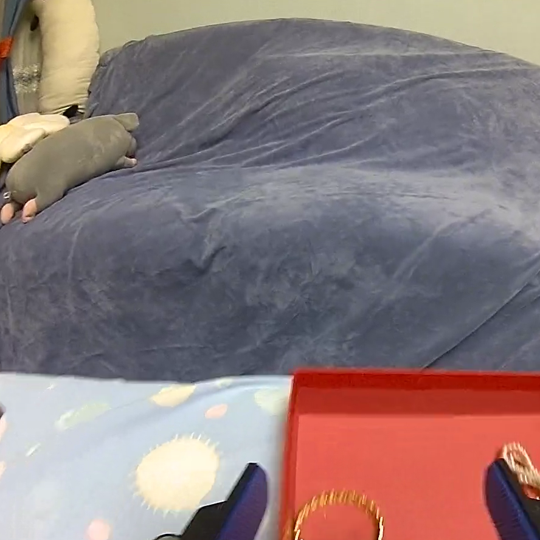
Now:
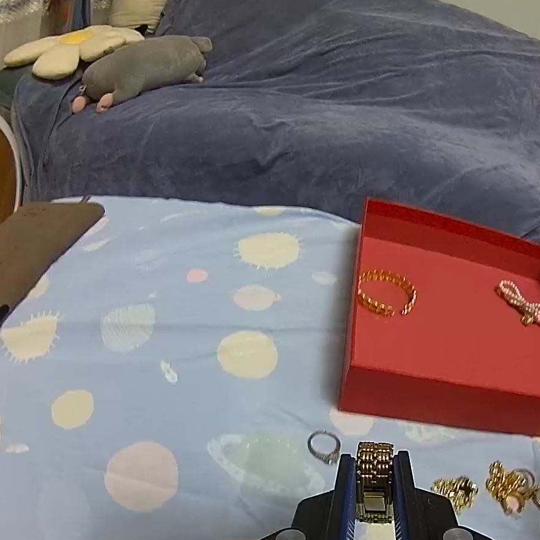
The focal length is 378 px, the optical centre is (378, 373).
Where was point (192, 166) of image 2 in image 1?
[125, 278]
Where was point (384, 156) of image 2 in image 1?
[337, 232]
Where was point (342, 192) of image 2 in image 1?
[296, 284]
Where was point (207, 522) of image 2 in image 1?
out of view
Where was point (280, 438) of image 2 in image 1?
out of view
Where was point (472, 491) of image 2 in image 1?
out of view
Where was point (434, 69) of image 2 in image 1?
[384, 106]
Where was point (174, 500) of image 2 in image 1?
out of view
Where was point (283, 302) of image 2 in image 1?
out of view
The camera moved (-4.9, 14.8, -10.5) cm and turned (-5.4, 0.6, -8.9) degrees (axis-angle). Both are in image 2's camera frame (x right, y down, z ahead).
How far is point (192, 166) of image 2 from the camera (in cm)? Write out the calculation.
In image 1: (125, 278)
Lens distortion: too large to triangulate
Estimated depth ≈ 69.1 cm
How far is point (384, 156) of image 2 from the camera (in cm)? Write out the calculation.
In image 1: (337, 232)
Lens distortion: too large to triangulate
Estimated depth ≈ 72.8 cm
